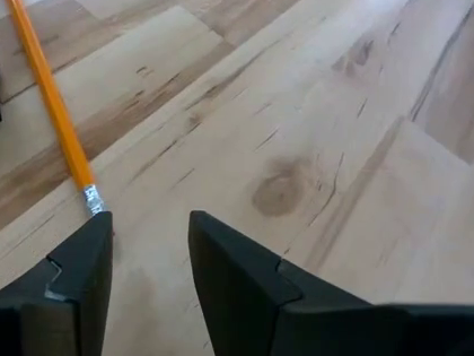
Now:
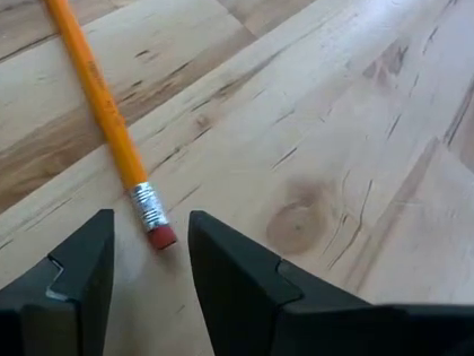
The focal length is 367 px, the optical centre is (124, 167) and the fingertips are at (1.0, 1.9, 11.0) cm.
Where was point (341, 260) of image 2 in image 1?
[318, 218]
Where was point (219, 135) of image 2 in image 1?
[208, 127]
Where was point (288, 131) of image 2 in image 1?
[267, 120]
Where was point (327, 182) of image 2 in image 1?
[303, 158]
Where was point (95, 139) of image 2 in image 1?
[109, 138]
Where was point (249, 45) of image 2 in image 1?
[230, 54]
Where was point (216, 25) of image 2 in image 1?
[200, 41]
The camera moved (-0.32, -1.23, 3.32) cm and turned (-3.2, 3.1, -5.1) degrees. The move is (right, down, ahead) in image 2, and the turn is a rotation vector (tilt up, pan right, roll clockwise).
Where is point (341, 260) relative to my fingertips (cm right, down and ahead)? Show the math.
Match in image 1: (318, 218)
Lens distortion: small
Without the rotation = (318, 218) rotated by (3.2, -3.1, 5.1) degrees = (288, 212)
Disparity in x = 288 − 341 = -53 px
Pixels from centre = 288 − 124 = 164 px
Depth = (focal length × move right − pixels from centre × move ahead) ÷ disparity = (367 × (-0.32) − 164 × 3.32) ÷ (-53) = (-117.44 − 544.48) ÷ (-53) = -661.92 ÷ (-53) = 12.5 cm
Right of the camera = (x − centre x) × depth ÷ focal length = (341 − 124) × 12.5 ÷ 367 = 7.4 cm
Down from the camera = (y − centre y) × depth ÷ focal length = (260 − 167) × 12.5 ÷ 367 = 3.2 cm
From the fingertips = (right, down, depth) − fingertips = (7.4, 3.2, 12.5) − (1.0, 1.9, 11.0) = (6.4, 1.3, 1.5) cm
If I closed now, would that point be between the fingertips? no
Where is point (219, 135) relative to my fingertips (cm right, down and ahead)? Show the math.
Match in image 1: (208, 127)
Lens distortion: small
Without the rotation = (208, 127) rotated by (3.2, -3.1, 5.1) degrees = (192, 113)
Disparity in x = 192 − 219 = -27 px
Pixels from centre = 192 − 124 = 68 px
Depth = (focal length × move right − pixels from centre × move ahead) ÷ disparity = (367 × (-0.32) − 68 × 3.32) ÷ (-27) = (-117.44 − 225.76) ÷ (-27) = -343.2 ÷ (-27) = 12.7 cm
Right of the camera = (x − centre x) × depth ÷ focal length = (219 − 124) × 12.7 ÷ 367 = 3.3 cm
Down from the camera = (y − centre y) × depth ÷ focal length = (135 − 167) × 12.7 ÷ 367 = -1.1 cm
From the fingertips = (right, down, depth) − fingertips = (3.3, -1.1, 12.7) − (1.0, 1.9, 11.0) = (2.3, -3.0, 1.7) cm
If I closed now, would that point be between the fingertips? no
